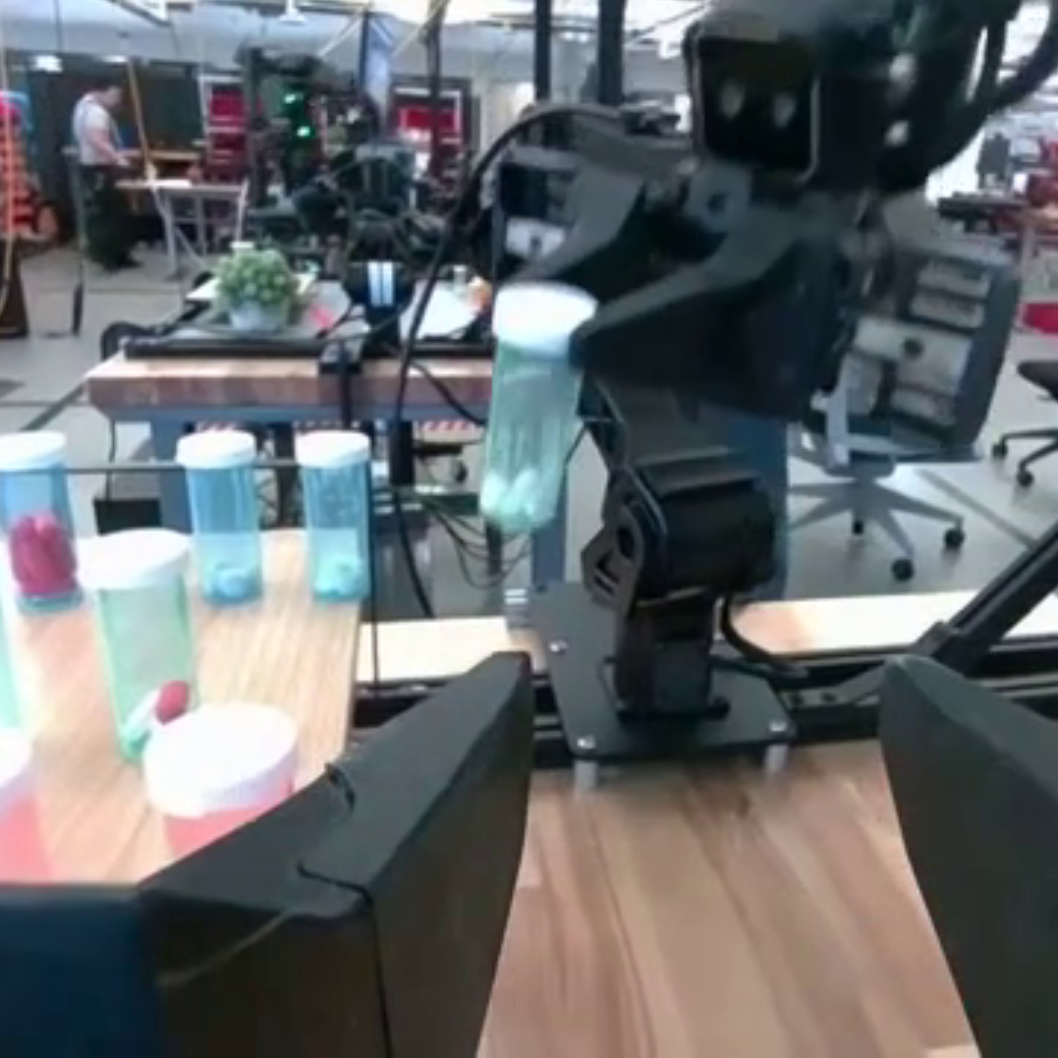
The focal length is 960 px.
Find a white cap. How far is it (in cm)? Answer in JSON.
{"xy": [216, 761], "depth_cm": 16.8}
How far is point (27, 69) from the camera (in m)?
4.28
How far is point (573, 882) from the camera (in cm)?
43.7
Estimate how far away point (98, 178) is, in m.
4.51
